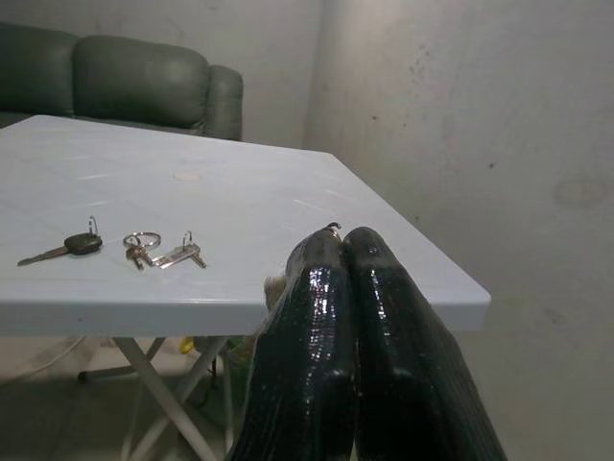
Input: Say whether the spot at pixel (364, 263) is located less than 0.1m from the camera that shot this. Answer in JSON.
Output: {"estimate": true}
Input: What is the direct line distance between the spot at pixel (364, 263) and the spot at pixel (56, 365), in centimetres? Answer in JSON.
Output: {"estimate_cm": 133.8}
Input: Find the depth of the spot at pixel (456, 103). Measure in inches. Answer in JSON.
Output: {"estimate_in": 32.0}
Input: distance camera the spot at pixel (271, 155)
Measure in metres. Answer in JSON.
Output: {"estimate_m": 0.957}
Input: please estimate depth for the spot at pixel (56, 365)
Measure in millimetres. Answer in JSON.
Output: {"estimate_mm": 1123}
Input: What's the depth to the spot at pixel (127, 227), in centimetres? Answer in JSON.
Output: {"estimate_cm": 48.2}
